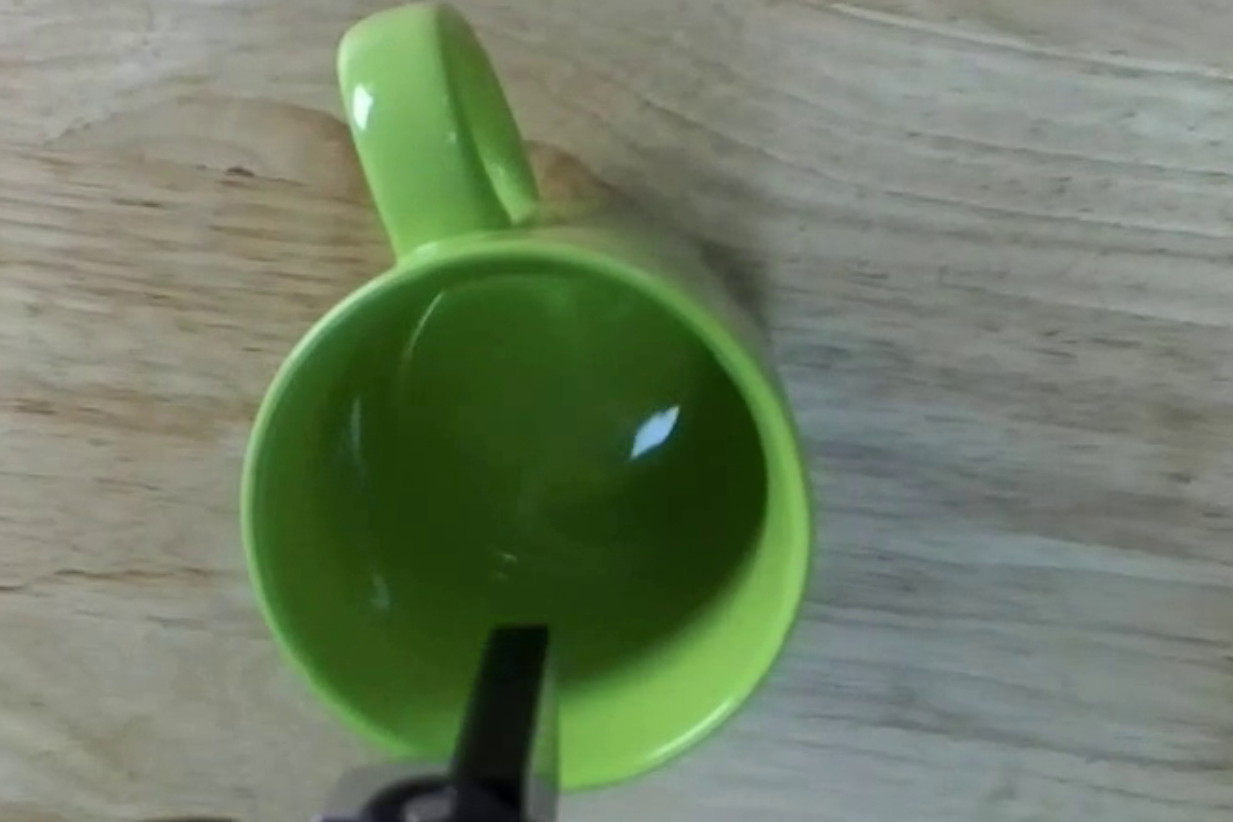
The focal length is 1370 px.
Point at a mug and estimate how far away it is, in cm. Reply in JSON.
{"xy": [522, 460], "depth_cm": 29.2}
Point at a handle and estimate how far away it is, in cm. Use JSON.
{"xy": [438, 142], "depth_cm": 20.2}
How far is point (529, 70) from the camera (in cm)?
27.4
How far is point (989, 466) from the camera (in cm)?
29.8
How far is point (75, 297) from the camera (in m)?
0.289
